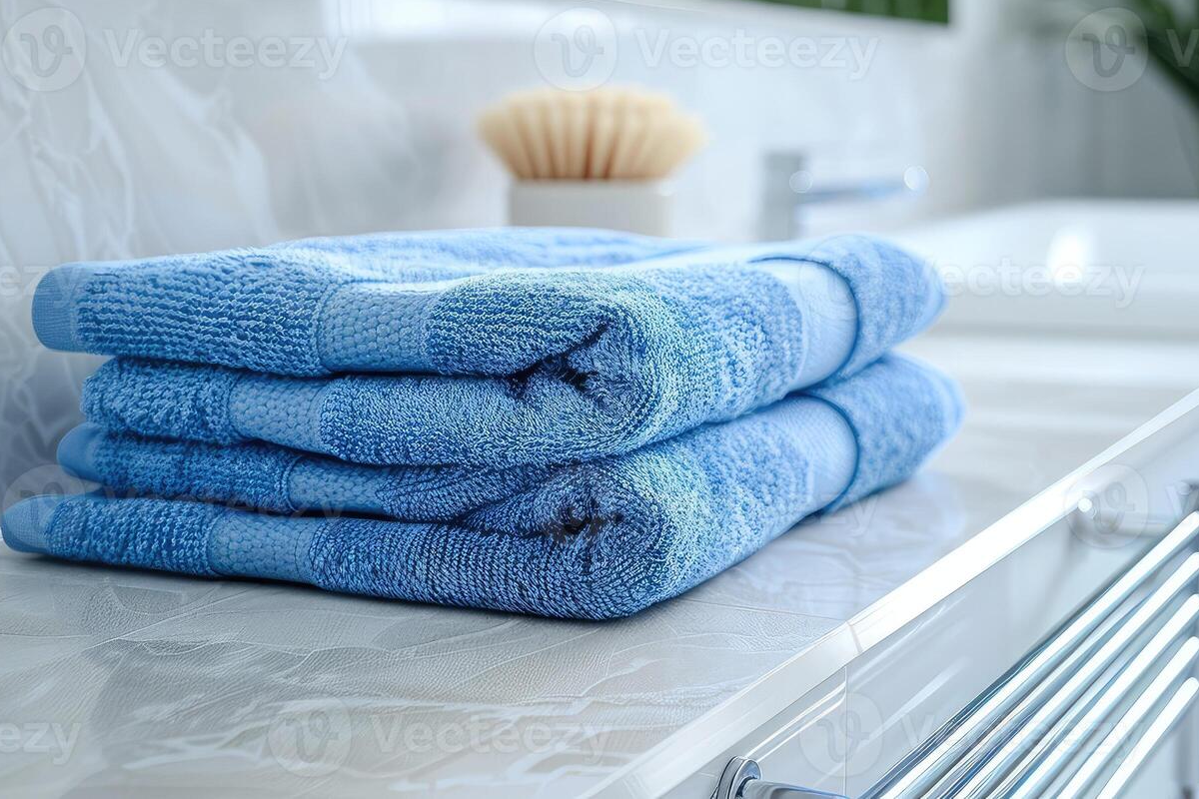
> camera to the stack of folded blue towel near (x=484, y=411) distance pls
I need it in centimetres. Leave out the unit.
85.3
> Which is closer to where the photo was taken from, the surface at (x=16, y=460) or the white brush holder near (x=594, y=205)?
surface at (x=16, y=460)
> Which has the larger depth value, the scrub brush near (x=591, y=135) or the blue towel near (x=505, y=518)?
scrub brush
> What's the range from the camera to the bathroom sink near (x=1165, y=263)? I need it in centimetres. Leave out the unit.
182.0
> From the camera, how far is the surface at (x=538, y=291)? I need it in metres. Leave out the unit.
0.847
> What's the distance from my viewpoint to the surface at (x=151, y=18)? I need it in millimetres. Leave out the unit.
1039
